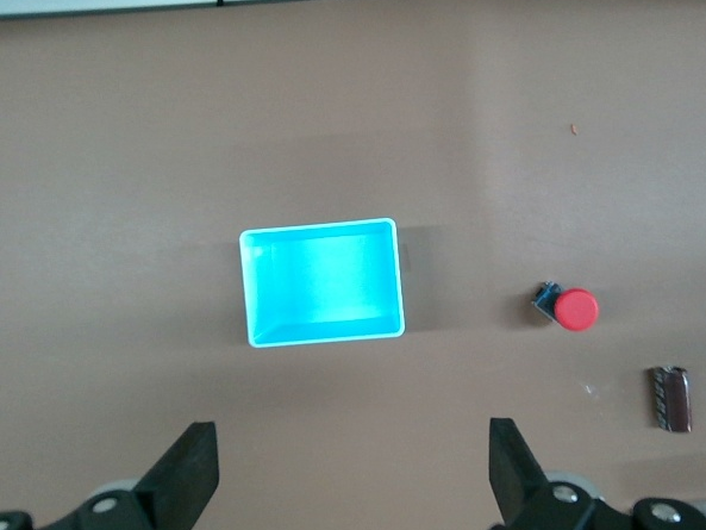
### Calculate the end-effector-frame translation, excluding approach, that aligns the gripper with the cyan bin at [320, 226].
4.9 centimetres to the left, 6.6 centimetres up.

